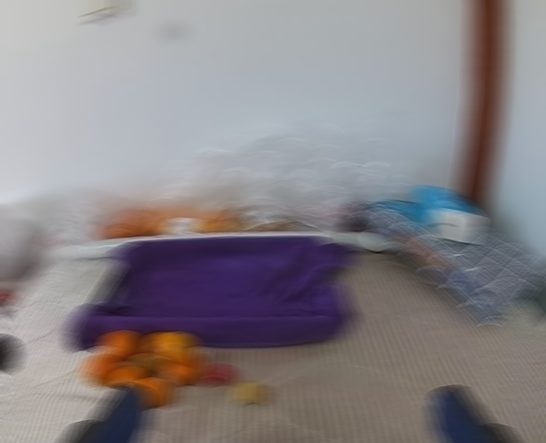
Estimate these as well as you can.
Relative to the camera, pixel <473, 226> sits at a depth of 52.2 cm.
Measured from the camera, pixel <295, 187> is 63.6 cm away.
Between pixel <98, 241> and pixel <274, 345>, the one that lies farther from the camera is pixel <98, 241>.
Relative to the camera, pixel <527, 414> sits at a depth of 24.8 cm.
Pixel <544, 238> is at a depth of 48.4 cm.
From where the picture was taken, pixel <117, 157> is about 69.3 cm away.
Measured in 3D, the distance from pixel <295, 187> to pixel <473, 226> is 33.6 cm.
